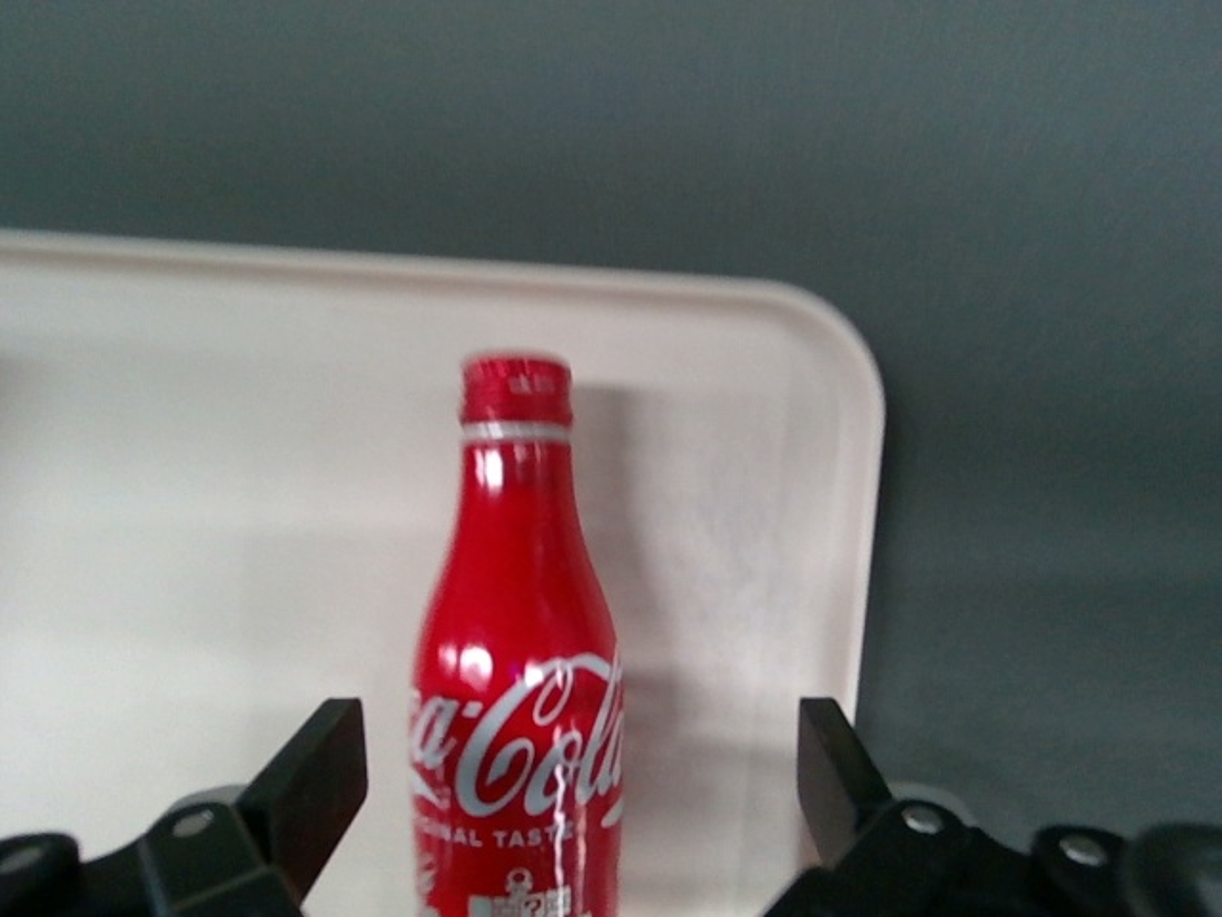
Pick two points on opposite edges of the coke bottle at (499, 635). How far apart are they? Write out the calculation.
True size ≈ 4.6 cm
Endpoints: (422, 635), (615, 635)
Size in the image = 615 - 422 = 193 px
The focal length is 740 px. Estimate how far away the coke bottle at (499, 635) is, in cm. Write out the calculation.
Distance from the camera = focal length × true size / size in the image = 740 × 4.6 / 193 = 17.6 cm
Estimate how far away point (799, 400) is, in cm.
21.0
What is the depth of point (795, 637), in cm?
20.6
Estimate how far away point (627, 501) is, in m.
0.21
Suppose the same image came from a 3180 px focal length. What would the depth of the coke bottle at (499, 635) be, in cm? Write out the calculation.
Distance from the camera = focal length × true size / size in the image = 3180 × 4.6 / 193 = 75.8 cm
